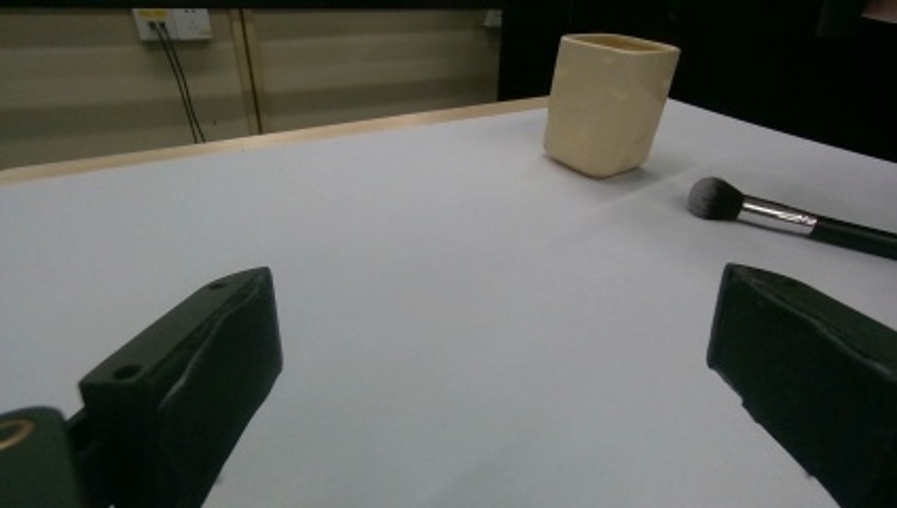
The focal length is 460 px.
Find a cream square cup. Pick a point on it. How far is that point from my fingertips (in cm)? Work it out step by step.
Where the fingertips would meet: at (488, 285), depth ≈ 11.4 cm
Cream square cup: at (610, 102), depth ≈ 37.1 cm
Ahead = object depth - fingertip depth = 37.1 - 11.4 = 25.7 cm
Right of the fingertips ≈ 12.1 cm
Down from the fingertips ≈ -13.1 cm
Distance = √(ahead² + right² + down²) = √(25.7² + 12.1² + (-13.1)²) = 31.3 cm
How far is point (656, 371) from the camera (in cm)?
22.5
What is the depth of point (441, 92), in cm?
176.7
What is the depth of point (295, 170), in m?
0.388
